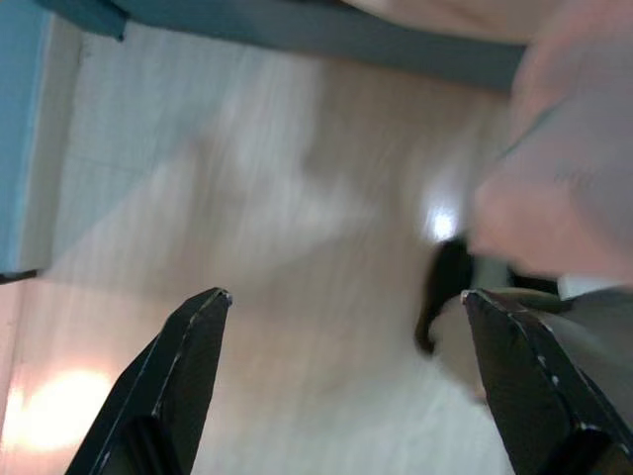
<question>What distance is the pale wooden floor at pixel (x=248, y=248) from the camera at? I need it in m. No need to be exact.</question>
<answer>That's 0.66 metres.</answer>
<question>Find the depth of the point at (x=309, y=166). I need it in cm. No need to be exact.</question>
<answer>Estimated at 64 centimetres.</answer>
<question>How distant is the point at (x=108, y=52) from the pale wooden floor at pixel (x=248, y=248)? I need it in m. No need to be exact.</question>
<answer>I'd say 0.41 metres.</answer>
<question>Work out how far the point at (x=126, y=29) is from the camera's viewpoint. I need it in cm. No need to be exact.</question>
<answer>About 66 centimetres.</answer>
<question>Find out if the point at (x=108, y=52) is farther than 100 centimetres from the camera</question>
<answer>no</answer>
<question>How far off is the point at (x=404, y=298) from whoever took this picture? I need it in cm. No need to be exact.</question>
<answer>The camera is 64 centimetres from the point at (x=404, y=298).</answer>
